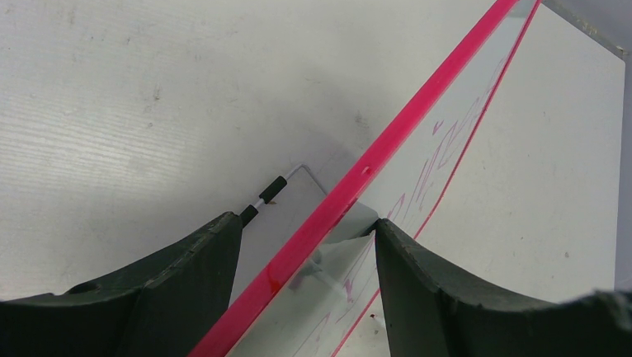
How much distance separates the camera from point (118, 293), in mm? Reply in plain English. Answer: Measured from the camera, point (118, 293) is 70mm away.
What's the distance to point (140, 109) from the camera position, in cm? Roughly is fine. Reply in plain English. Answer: Along the camera's viewing axis, point (140, 109) is 27cm out.
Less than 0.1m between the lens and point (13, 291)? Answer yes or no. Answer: no
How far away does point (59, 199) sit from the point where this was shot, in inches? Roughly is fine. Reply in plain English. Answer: Point (59, 199) is at a depth of 10in.
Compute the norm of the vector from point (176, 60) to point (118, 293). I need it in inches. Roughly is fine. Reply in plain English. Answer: A straight line from point (176, 60) to point (118, 293) would be 10in long.
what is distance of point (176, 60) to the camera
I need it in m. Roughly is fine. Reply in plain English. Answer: The range from the camera to point (176, 60) is 0.28m.
